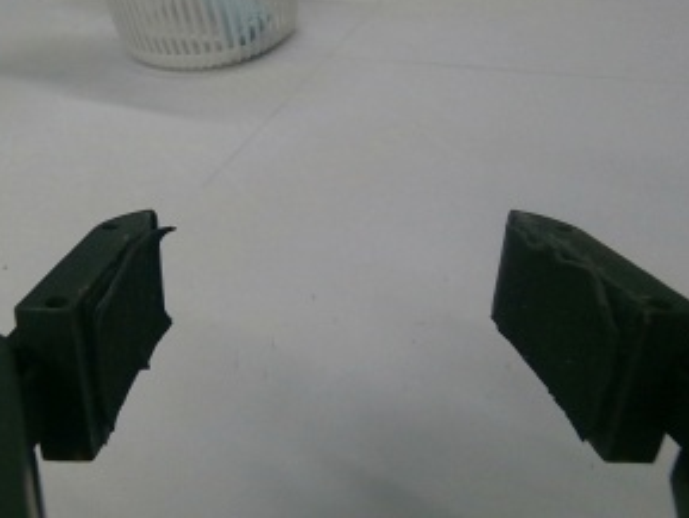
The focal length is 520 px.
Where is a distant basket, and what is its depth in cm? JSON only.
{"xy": [194, 5], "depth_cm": 29.6}
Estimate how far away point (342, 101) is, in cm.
27.4
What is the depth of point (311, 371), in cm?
15.9
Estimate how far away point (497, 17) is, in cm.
32.1
